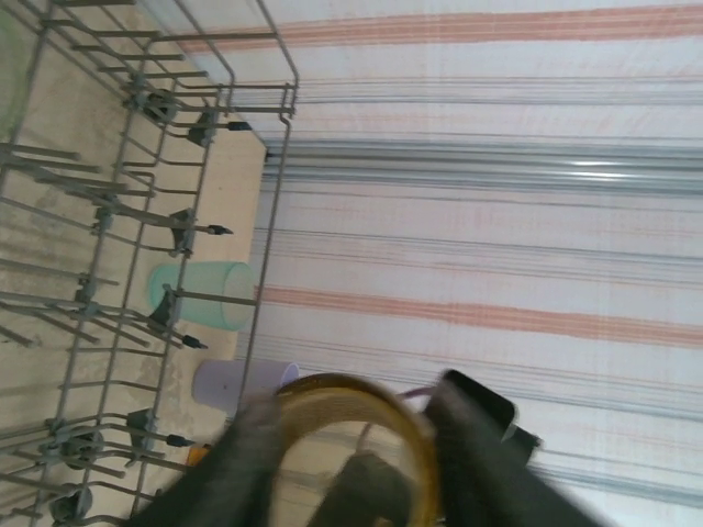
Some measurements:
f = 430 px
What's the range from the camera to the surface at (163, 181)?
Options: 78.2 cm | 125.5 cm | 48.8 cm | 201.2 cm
48.8 cm
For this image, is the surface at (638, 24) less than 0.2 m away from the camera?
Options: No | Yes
No
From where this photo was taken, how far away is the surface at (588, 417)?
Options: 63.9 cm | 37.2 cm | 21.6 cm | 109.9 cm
63.9 cm
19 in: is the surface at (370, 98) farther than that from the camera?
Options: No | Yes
Yes
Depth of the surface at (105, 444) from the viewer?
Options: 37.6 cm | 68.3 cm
37.6 cm
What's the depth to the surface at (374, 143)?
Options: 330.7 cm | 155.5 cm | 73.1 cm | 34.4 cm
73.1 cm
